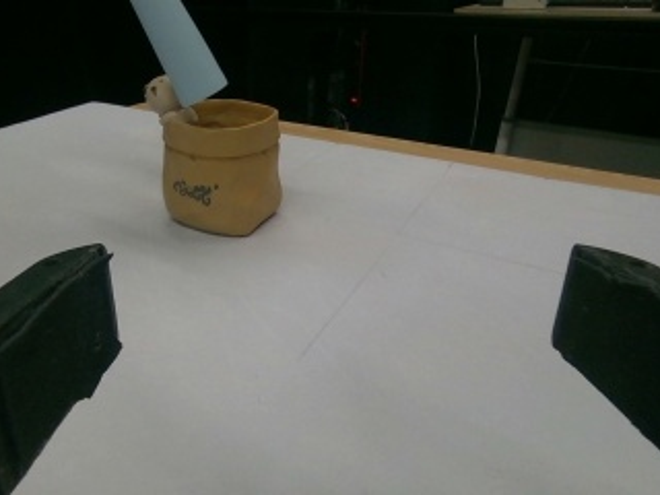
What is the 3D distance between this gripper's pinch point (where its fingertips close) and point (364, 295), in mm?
143

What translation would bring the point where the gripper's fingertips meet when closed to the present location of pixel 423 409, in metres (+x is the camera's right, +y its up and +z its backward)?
(0.038, -0.061, -0.077)

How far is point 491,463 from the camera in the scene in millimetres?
170

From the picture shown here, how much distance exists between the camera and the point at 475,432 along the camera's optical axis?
181 millimetres

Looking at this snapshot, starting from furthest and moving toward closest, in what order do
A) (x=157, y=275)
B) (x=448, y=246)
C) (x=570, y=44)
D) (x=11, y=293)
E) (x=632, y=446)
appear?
(x=570, y=44) → (x=448, y=246) → (x=157, y=275) → (x=632, y=446) → (x=11, y=293)

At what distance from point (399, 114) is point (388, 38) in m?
0.289

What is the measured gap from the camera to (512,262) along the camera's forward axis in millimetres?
283

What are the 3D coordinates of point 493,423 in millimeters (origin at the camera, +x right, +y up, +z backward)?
(65, -71, -184)

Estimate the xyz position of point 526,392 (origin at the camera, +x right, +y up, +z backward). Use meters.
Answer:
(0.084, -0.062, -0.198)

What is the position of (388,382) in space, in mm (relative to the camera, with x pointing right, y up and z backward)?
(26, -60, -201)

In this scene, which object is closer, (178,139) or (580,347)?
(580,347)

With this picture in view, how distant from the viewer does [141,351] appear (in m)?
0.212

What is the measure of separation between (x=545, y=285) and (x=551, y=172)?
22.4 centimetres

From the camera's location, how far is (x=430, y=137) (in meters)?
1.673

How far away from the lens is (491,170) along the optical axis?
0.414 m

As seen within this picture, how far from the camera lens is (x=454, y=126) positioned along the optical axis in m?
1.697

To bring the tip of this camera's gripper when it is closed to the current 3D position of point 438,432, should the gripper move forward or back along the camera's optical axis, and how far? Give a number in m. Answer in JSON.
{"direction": "forward", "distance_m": 0.067}

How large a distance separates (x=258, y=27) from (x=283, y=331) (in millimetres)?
1409

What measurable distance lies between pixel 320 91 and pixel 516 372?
6.093 feet

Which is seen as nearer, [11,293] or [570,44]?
[11,293]

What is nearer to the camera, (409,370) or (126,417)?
(126,417)

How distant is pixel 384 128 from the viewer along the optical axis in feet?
6.211

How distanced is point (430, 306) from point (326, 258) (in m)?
0.072

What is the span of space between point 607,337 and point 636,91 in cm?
167.3

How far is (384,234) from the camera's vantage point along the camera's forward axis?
0.313 m

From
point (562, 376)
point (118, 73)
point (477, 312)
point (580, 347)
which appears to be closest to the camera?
point (580, 347)

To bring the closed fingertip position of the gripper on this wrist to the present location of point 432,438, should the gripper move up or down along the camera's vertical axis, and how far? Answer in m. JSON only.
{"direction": "down", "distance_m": 0.068}
